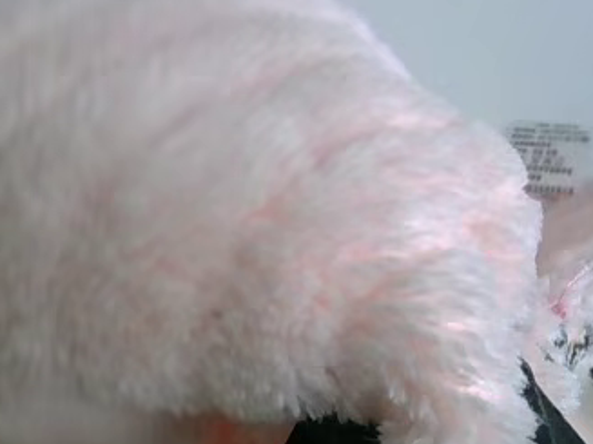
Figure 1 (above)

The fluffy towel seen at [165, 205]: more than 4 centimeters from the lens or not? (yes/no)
Yes

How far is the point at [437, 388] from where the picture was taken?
6.2 centimeters

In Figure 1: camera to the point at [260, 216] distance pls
6.8 centimeters

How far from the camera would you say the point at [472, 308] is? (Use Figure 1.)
6.5 centimeters

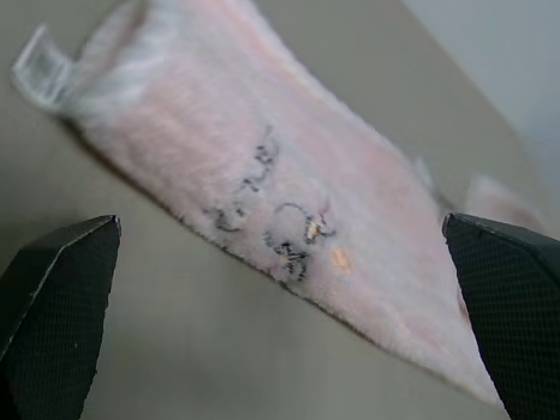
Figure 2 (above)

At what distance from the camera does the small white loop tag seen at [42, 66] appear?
11.3 centimeters

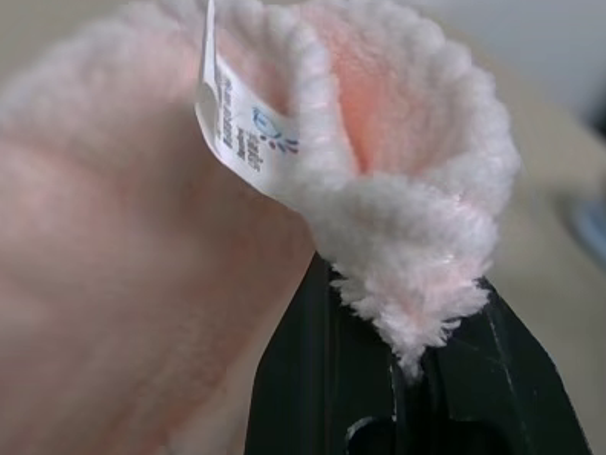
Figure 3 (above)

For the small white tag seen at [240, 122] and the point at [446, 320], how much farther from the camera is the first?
2.9 centimeters

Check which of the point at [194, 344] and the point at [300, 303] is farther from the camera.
The point at [194, 344]

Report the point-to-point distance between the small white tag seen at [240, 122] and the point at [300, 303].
3.9 centimeters

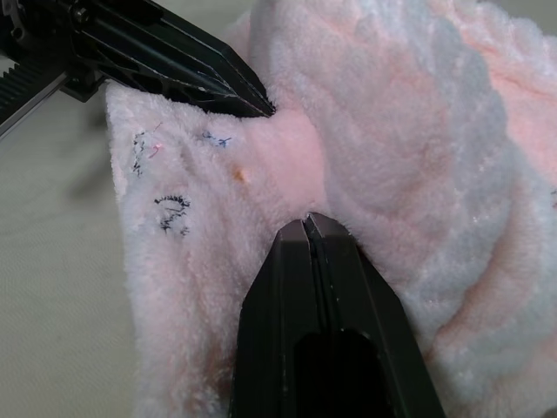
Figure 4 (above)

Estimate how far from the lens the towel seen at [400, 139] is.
7.0 centimeters

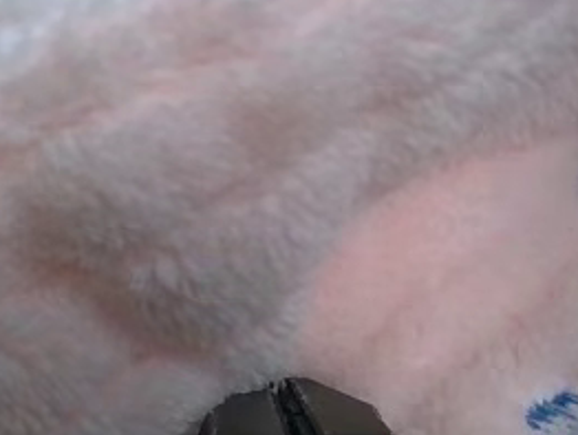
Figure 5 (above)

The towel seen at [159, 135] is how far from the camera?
7.9 centimeters

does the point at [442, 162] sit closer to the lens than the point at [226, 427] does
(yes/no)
No

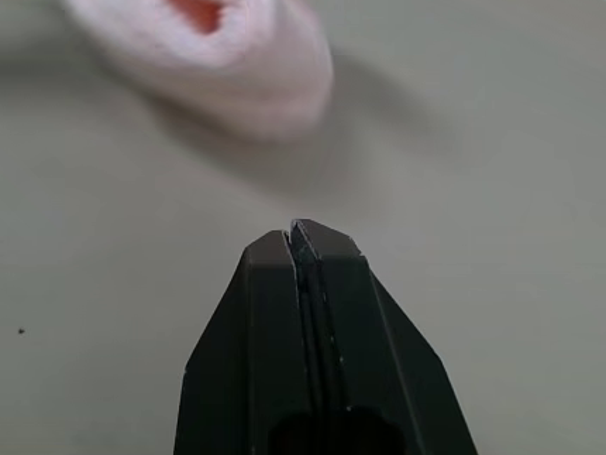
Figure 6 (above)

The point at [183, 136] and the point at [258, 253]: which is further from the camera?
The point at [183, 136]

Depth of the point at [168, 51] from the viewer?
18.7 centimeters

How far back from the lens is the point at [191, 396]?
6.1 centimeters

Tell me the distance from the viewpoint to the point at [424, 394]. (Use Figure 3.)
6.4 centimeters

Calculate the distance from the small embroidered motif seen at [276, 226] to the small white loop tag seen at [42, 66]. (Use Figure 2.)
7.9 centimeters

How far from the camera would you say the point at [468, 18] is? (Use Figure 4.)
9.7 centimeters

